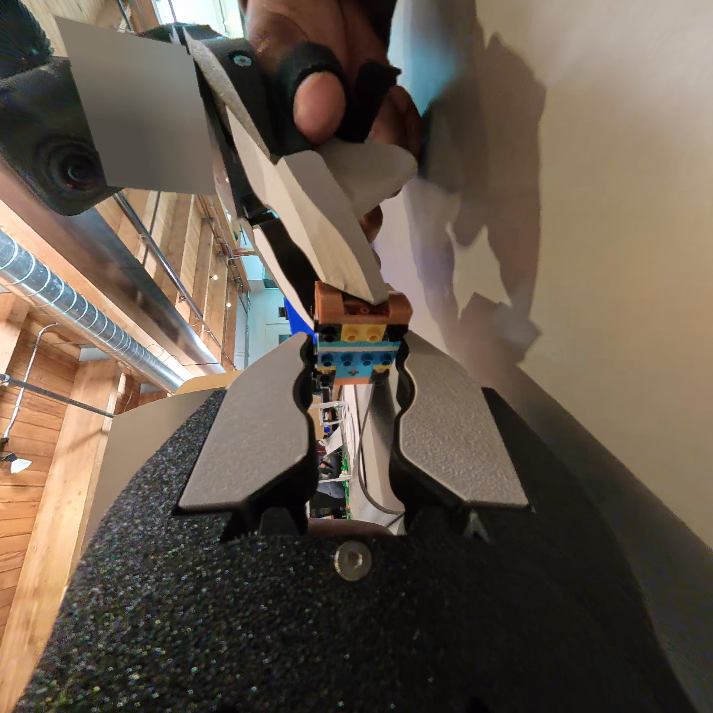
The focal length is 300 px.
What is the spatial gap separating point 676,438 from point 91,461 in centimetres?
407.4

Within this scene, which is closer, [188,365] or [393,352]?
[393,352]

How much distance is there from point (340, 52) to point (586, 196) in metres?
0.126

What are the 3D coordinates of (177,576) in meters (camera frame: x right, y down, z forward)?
(-0.029, 0.036, 0.048)

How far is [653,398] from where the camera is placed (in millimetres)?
65

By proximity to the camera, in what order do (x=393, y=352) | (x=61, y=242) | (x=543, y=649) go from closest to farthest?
(x=543, y=649) → (x=393, y=352) → (x=61, y=242)

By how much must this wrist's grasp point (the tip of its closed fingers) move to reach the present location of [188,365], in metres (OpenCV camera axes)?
(-2.590, 0.150, 4.467)

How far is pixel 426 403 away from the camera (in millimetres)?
87

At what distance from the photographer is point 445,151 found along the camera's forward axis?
15.2 cm

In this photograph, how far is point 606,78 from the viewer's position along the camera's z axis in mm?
71

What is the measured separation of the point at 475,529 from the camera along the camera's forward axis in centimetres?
6.0

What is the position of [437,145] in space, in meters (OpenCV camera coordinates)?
(0.044, -0.114, 0.161)

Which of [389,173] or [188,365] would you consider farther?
[188,365]

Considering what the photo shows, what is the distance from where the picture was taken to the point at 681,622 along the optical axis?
0.062 meters

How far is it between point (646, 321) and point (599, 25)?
73 mm

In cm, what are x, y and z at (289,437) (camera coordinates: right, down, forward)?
(-1.7, 2.1, 7.7)

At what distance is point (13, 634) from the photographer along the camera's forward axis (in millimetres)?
2406

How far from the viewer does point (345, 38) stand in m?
0.137

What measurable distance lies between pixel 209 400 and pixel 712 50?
0.431ft

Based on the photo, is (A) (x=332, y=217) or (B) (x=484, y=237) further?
(B) (x=484, y=237)

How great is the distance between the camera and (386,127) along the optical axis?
0.149 m

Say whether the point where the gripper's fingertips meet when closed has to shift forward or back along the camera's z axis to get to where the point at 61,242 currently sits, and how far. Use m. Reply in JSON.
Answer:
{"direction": "forward", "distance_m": 2.232}

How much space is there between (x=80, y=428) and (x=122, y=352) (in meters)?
0.971

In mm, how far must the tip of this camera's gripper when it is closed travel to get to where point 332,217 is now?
60

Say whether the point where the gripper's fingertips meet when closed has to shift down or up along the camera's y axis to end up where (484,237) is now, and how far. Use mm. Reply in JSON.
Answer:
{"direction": "up", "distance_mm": 39}

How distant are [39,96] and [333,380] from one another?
0.514 feet

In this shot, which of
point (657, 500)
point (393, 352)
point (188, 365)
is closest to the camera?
point (657, 500)
